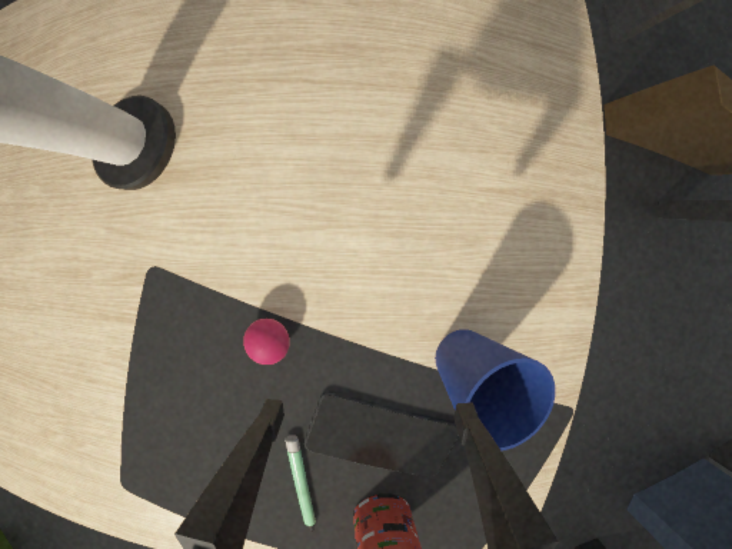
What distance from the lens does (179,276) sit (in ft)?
0.96

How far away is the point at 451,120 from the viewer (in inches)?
11.70

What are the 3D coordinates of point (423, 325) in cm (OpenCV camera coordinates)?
(5.3, 4.7, 32.1)

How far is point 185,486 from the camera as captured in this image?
1.064 feet

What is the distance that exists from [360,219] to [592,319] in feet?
0.92

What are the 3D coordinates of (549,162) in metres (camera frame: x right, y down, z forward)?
(0.185, -0.113, 0.311)

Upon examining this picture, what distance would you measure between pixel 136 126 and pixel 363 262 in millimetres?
235

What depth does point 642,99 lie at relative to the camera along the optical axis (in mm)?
835

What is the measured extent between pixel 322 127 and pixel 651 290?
1.56 meters

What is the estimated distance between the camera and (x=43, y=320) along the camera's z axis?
28.3 cm

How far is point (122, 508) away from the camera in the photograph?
1.061 feet

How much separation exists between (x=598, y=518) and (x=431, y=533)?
6.290ft

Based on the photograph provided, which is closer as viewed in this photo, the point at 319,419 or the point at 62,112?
the point at 62,112

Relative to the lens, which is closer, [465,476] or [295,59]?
[295,59]

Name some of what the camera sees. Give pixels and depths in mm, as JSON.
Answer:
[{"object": "marker", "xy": [300, 481], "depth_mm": 319}, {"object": "cup", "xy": [502, 393], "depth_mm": 279}, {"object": "ball", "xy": [266, 340], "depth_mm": 271}]

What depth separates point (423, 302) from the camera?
0.32m

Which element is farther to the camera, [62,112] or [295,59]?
[295,59]

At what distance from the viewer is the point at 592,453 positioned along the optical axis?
126.4 centimetres
